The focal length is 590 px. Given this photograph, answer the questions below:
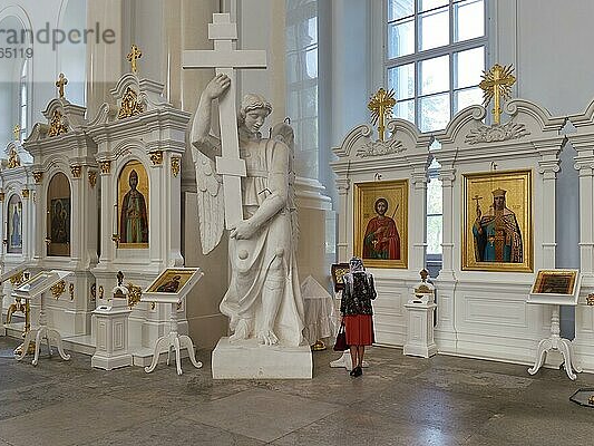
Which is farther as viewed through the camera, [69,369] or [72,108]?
[72,108]

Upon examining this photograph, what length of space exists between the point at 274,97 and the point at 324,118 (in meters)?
1.89

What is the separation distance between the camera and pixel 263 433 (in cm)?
432

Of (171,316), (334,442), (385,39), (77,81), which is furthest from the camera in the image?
(77,81)

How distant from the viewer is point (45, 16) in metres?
14.9

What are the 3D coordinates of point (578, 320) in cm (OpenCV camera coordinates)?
(327, 113, 692)

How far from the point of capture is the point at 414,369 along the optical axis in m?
6.61

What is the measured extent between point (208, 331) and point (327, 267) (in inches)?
101

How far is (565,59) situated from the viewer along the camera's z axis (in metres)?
8.79

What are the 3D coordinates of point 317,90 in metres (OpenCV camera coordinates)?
(0.36, -2.38, 10.66)

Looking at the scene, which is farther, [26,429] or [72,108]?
[72,108]

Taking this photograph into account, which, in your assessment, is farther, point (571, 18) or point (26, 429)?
point (571, 18)

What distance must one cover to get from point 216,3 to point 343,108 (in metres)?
3.12

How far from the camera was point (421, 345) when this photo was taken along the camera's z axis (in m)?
7.44

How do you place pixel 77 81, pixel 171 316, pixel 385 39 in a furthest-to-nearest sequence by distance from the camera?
pixel 77 81 → pixel 385 39 → pixel 171 316

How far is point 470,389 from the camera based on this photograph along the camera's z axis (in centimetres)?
569

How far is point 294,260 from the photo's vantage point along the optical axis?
6493mm

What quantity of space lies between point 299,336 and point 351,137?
146 inches

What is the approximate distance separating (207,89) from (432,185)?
5.95m

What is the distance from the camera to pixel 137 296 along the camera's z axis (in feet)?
25.2

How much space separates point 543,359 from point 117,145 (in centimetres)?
606

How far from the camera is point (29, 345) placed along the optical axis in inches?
293

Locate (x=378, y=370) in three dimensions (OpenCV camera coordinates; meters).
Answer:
(0.89, 1.62, 6.50)
